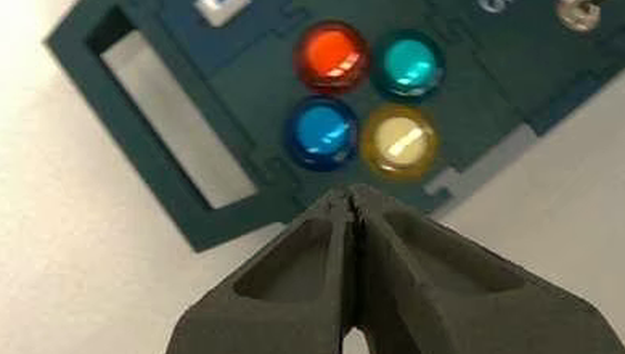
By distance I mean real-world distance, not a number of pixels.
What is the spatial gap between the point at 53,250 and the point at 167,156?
0.412ft

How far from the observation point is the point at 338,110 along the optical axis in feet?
0.962

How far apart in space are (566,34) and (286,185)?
0.457ft

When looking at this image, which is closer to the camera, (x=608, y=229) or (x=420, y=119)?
(x=420, y=119)

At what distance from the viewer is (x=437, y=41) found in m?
0.301

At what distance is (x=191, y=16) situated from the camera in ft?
0.988

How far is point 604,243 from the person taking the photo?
38.6cm

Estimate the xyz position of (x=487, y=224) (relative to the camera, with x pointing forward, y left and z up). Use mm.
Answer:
(386, -95, -25)

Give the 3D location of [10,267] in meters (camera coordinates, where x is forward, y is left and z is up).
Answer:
(0.386, 0.165, -0.049)

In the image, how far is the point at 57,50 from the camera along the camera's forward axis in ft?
0.991

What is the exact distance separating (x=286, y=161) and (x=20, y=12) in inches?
7.99

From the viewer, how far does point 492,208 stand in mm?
387

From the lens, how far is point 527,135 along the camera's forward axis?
0.985ft

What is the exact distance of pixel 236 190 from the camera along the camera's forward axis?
1.251ft

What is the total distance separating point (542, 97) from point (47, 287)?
27.5 cm

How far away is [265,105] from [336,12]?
52 millimetres

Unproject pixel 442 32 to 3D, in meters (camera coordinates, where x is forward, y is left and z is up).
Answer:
(0.301, -0.057, 0.063)

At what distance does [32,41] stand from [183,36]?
0.138m

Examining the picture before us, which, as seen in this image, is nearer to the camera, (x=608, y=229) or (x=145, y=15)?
(x=145, y=15)

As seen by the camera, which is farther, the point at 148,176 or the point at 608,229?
the point at 608,229

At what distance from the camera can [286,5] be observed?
0.989 feet
